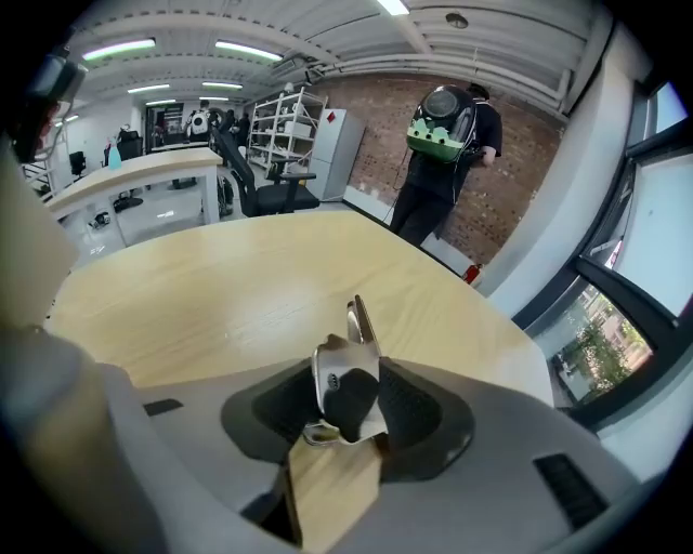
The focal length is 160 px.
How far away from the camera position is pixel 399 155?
207.7 cm

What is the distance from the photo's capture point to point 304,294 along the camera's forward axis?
17.4 centimetres

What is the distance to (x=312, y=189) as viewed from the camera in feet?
8.842

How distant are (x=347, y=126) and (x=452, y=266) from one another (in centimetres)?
264.1

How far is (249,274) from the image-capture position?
0.560 feet

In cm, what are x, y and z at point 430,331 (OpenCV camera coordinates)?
(10.3, 6.9, 18.6)

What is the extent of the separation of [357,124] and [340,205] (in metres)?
1.416

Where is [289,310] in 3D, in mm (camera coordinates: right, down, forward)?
(-57, 33, 153)

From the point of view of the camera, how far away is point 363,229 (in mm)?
370

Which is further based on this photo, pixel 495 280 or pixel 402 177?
pixel 402 177

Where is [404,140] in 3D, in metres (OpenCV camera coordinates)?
(0.837, -2.025, 1.938)

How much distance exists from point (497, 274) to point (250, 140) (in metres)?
5.904

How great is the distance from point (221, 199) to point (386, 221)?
2.299 metres

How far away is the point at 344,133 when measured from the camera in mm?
2048

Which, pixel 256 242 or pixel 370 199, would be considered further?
pixel 370 199

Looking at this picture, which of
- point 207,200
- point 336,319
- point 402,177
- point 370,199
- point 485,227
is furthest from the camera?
point 370,199

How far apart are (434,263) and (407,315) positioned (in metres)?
0.220

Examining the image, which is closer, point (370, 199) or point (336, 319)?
point (336, 319)

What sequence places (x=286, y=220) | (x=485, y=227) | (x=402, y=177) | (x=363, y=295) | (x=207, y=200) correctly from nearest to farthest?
1. (x=363, y=295)
2. (x=286, y=220)
3. (x=207, y=200)
4. (x=485, y=227)
5. (x=402, y=177)

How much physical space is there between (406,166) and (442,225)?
102.7cm

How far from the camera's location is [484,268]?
1761mm

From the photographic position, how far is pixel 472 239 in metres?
1.840

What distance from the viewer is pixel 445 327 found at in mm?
199
